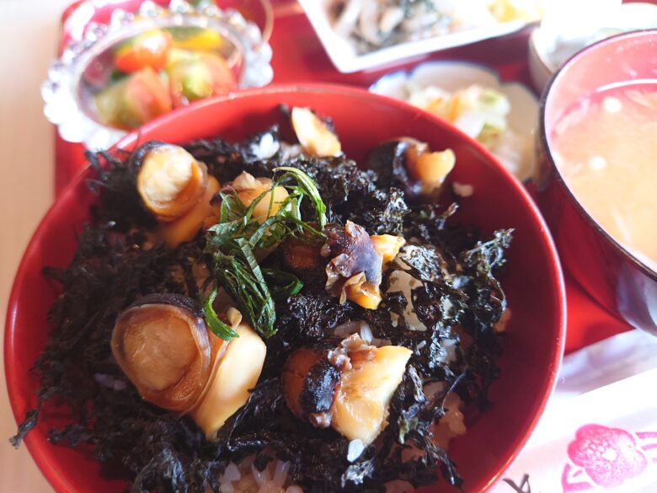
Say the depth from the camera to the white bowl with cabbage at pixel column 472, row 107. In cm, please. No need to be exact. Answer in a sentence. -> In camera coordinates, the white bowl with cabbage at pixel column 472, row 107 has a depth of 31 centimeters.
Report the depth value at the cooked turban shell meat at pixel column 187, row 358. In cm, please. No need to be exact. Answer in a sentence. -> The distance between the lens and the cooked turban shell meat at pixel column 187, row 358 is 21 centimeters.
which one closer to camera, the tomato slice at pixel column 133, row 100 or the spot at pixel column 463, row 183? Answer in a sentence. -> Of the tomato slice at pixel column 133, row 100 and the spot at pixel column 463, row 183, the one in front from the camera's view is the spot at pixel column 463, row 183.
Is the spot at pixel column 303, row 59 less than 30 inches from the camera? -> yes
